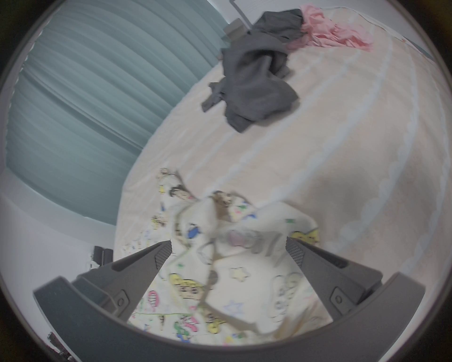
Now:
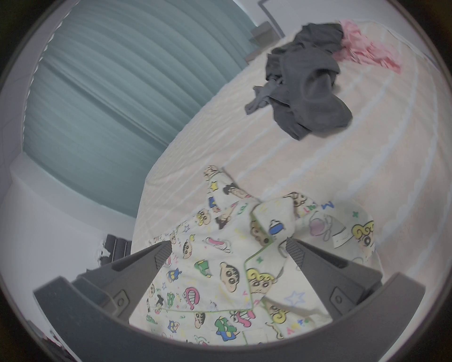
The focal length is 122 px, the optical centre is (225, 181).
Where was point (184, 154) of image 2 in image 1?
[152, 158]
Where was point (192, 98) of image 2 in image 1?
[164, 100]
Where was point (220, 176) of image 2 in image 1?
[168, 179]
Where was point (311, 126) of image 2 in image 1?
[248, 115]
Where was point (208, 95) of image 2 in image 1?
[181, 96]
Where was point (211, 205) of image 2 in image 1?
[163, 208]
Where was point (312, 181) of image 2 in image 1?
[248, 177]
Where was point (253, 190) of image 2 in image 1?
[196, 191]
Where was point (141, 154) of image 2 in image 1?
[118, 161]
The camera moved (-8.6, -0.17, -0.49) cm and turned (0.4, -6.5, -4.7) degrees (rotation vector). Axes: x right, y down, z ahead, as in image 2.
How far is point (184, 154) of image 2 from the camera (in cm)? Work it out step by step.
In image 1: (152, 158)
Lens distortion: too large to triangulate
Estimated depth ≈ 61.7 cm
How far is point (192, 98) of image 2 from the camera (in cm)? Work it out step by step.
In image 1: (164, 100)
Lens distortion: too large to triangulate
Estimated depth ≈ 109.8 cm
